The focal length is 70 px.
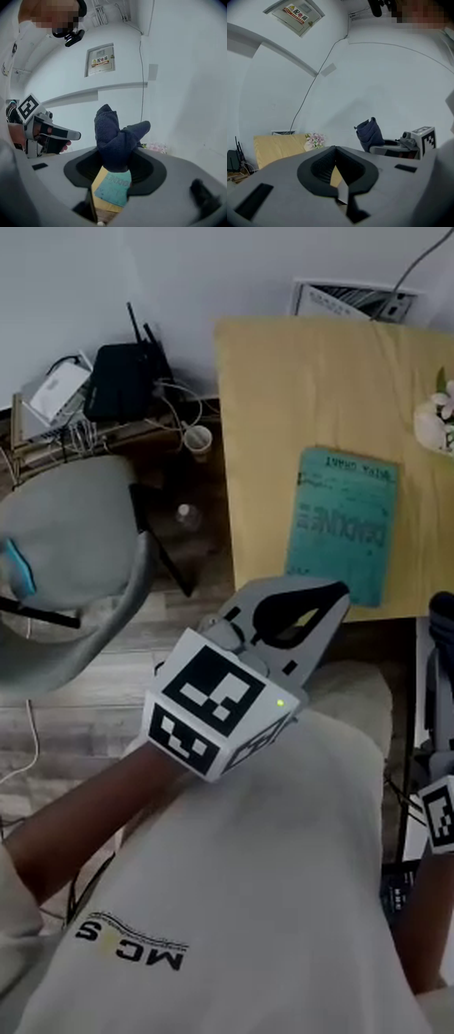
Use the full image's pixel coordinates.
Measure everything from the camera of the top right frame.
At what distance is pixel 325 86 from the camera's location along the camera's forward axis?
78.8cm

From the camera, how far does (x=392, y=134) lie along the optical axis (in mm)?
464

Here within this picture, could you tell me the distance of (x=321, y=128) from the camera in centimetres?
74.5

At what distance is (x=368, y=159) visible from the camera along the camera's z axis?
65mm

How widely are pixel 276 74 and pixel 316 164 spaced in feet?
2.417

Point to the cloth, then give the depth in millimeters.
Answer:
[370, 132], 149 millimeters

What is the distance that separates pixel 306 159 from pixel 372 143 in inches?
5.95

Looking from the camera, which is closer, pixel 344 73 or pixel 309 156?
pixel 309 156

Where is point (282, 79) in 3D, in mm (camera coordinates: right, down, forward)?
(-527, -318, 450)

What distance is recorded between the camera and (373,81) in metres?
0.566

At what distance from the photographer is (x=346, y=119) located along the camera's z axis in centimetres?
63.3

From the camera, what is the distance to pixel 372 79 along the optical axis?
0.573 meters

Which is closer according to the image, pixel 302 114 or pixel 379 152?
pixel 379 152

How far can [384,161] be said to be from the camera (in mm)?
54

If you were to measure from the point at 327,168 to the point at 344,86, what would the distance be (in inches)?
27.91

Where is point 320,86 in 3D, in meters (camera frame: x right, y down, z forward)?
(-0.260, -0.360, 0.816)

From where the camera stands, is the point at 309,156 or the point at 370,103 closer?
the point at 309,156

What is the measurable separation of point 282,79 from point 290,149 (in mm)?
617
